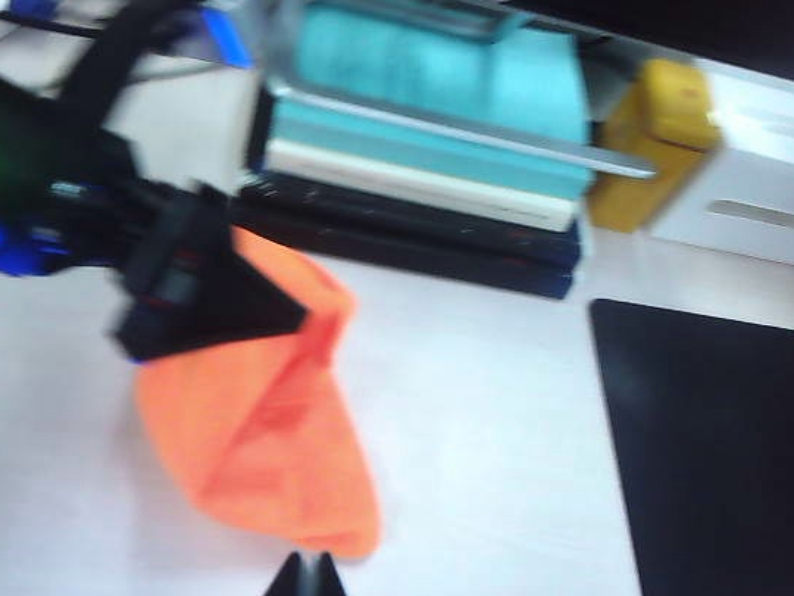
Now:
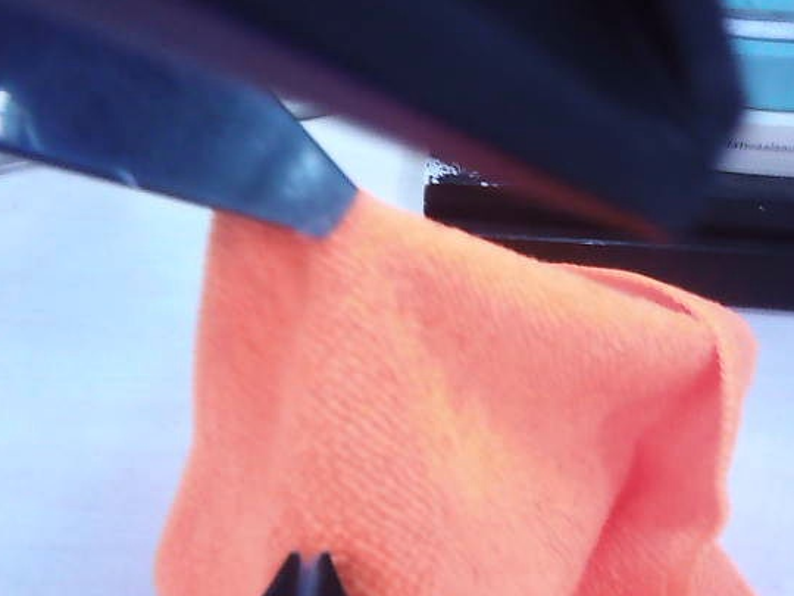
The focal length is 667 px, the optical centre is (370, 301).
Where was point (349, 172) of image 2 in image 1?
[192, 139]
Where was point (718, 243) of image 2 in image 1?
[390, 240]
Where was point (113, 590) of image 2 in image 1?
[66, 403]
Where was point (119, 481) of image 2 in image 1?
[60, 351]
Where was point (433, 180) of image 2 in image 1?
[241, 187]
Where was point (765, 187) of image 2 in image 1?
[418, 213]
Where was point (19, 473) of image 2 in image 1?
[3, 343]
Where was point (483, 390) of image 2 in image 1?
[232, 350]
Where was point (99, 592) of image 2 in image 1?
[58, 403]
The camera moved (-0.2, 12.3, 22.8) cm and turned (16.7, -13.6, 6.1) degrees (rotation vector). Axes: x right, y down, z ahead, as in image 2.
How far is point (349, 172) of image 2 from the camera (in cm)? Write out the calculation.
Match in image 1: (192, 139)
Lens distortion: small
Without the rotation = (192, 139) rotated by (-16.7, 13.6, -6.1) degrees = (352, 350)
Parallax in y = 350 - 172 = 178 px
Pixels from centre = 350 - 301 = 49 px
Depth = (focal length * move down - pixels from centre * move ahead) / parallax = (667 * 12.3 - 49 * 22.8) / 178 = (8204.1 - 1117.2) / 178 = 7086.9 / 178 = 39.8 cm
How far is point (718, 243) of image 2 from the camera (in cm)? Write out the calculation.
Match in image 1: (390, 240)
Lens distortion: small
Without the rotation = (390, 240) rotated by (-16.7, 13.6, -6.1) degrees = (559, 428)
Parallax in y = 428 - 243 = 185 px
Pixels from centre = 428 - 301 = 127 px
Depth = (focal length * move down - pixels from centre * move ahead) / parallax = (667 * 12.3 - 127 * 22.8) / 185 = (8204.1 - 2895.6) / 185 = 5308.5 / 185 = 28.7 cm
